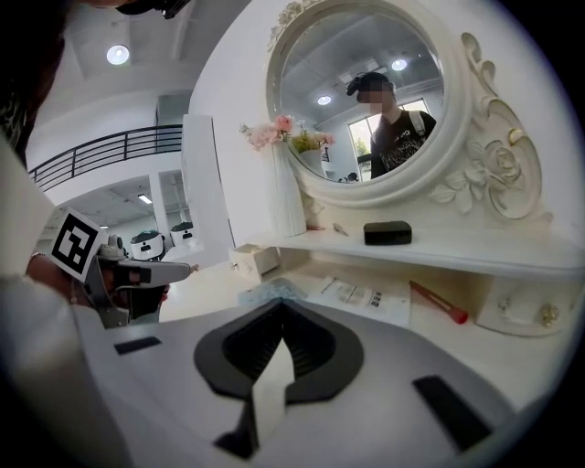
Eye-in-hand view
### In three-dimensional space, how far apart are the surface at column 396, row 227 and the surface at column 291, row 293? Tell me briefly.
roughly 0.209 m

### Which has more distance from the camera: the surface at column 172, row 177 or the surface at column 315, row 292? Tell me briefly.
I think the surface at column 172, row 177.

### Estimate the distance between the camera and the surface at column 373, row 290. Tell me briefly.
It's roughly 0.203 m from the lens.

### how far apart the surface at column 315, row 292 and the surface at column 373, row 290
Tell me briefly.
I'd say 0.099 m.

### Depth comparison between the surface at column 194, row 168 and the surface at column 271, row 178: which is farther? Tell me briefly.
The farther one is the surface at column 194, row 168.

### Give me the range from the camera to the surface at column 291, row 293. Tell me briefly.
Depth: 0.249 m.

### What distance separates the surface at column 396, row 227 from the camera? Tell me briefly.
Its depth is about 0.165 m.

